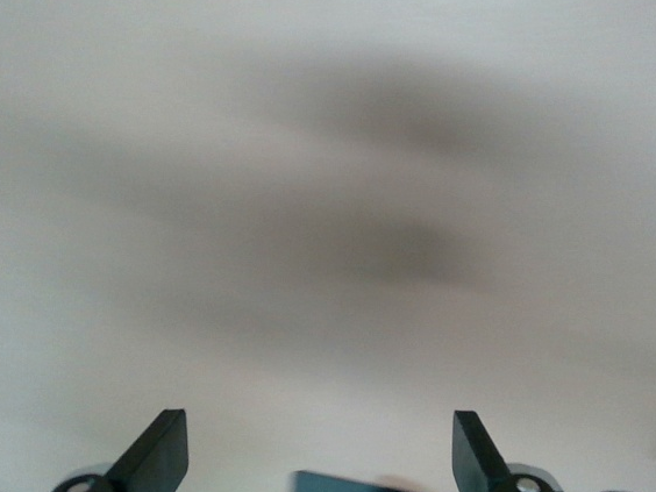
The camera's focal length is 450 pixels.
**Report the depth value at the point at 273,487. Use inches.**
It's roughly 16.7 inches from the lens.

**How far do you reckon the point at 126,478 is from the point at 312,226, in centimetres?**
Just about 19.5 centimetres.

